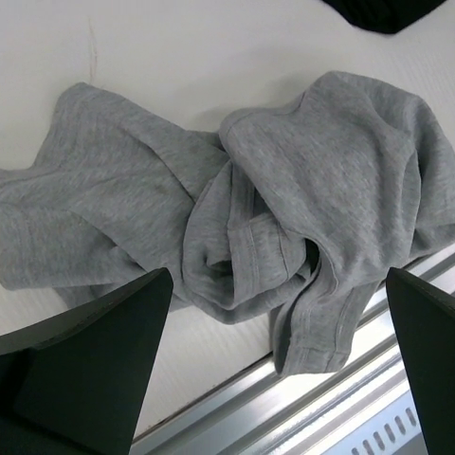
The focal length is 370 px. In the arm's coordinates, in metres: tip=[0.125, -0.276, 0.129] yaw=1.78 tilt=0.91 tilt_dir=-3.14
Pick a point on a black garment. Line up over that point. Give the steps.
Black garment: at (384, 16)
Where the gripper would land: (252, 263)
Offset right in the image: about 0.115 m
Offset up in the image: about 0.187 m
Image right, in the arm's axes = (cos(yaw), sin(yaw)) = (cos(1.78), sin(1.78)) = (-0.208, 0.978)
Image up, in the arm's axes = (-sin(yaw), cos(yaw)) = (-0.978, -0.208)
Move = offset right * image right + offset up * image up = 0.115 * (-0.208, 0.978) + 0.187 * (-0.978, -0.208) = (-0.207, 0.074) m
Target = tip + move = (0.125, -0.276) + (-0.207, 0.074) = (-0.082, -0.202) m
Length of the move = sqrt((-0.207)^2 + 0.074^2) = 0.220 m
Already lined up (within 0.02 m)? 0.220 >= 0.02, so no
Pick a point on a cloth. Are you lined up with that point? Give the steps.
Cloth: at (282, 213)
Where the gripper would land: (252, 263)
Offset right in the image: about 0.013 m
Offset up in the image: about 0.027 m
Image right, in the arm's axes = (cos(yaw), sin(yaw)) = (cos(1.78), sin(1.78)) = (-0.208, 0.978)
Image up, in the arm's axes = (-sin(yaw), cos(yaw)) = (-0.978, -0.208)
Move = offset right * image right + offset up * image up = 0.013 * (-0.208, 0.978) + 0.027 * (-0.978, -0.208) = (-0.029, 0.007) m
Target = tip + move = (0.125, -0.276) + (-0.029, 0.007) = (0.096, -0.269) m
Length of the move = sqrt((-0.029)^2 + 0.007^2) = 0.030 m
Lined up (within 0.02 m)? 0.030 >= 0.02, so no
